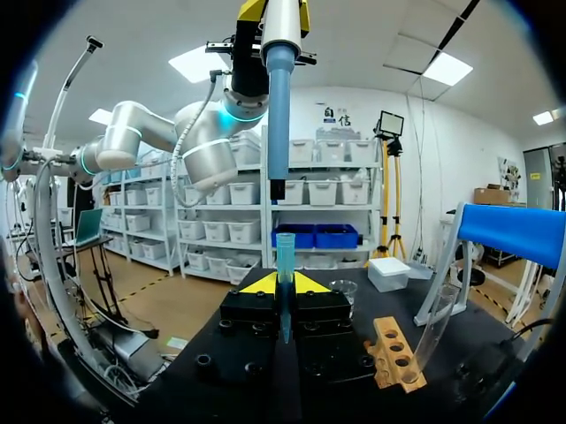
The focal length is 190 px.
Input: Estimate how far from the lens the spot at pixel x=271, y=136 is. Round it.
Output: 3 inches
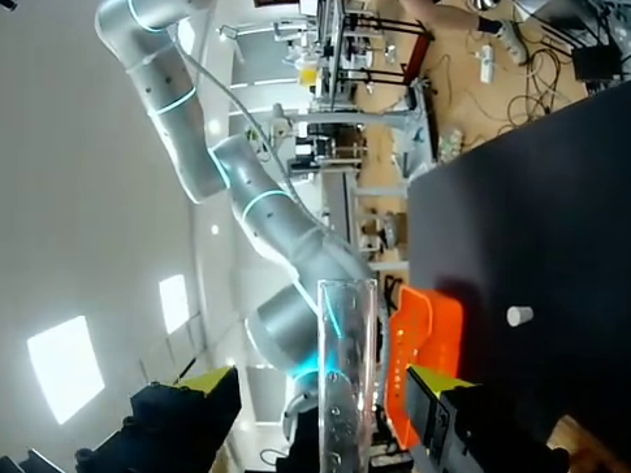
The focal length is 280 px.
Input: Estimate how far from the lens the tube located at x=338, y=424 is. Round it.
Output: 4 inches
